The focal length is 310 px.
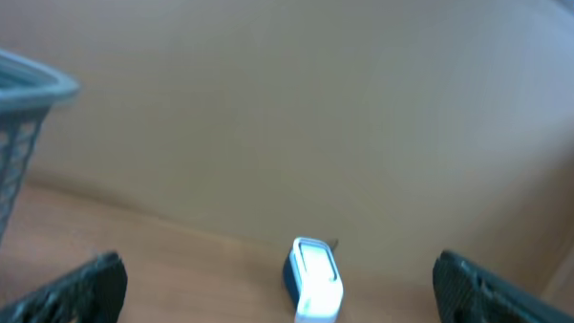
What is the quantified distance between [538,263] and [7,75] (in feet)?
4.020

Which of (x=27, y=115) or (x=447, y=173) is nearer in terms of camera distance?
(x=27, y=115)

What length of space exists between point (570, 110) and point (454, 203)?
34.8 cm

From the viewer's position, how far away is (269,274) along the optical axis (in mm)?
631

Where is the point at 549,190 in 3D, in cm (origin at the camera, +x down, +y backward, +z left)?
(7.6, -81.2, -68.4)

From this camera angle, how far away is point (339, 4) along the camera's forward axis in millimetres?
575

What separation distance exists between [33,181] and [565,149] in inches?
47.26

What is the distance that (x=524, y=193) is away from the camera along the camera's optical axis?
80.1 cm

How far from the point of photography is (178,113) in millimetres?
589

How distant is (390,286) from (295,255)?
34.5 centimetres

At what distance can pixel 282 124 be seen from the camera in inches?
24.84

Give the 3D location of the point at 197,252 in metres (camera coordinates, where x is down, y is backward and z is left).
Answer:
(0.179, -0.605, 0.176)

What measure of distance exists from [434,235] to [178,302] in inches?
24.84

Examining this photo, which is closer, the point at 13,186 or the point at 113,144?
the point at 13,186

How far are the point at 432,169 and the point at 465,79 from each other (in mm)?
210

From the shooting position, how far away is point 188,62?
1.844 feet

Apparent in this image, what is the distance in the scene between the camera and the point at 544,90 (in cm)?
71.4

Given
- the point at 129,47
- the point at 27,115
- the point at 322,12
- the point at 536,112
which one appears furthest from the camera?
the point at 536,112

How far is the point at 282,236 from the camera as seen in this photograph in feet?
2.350

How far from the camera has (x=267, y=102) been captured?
61.1cm

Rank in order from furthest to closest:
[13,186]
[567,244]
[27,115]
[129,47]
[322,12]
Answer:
[567,244] → [322,12] → [129,47] → [13,186] → [27,115]

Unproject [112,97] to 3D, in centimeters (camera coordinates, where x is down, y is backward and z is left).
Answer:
(-11.7, -56.1, 32.2)

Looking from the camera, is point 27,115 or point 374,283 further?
point 374,283
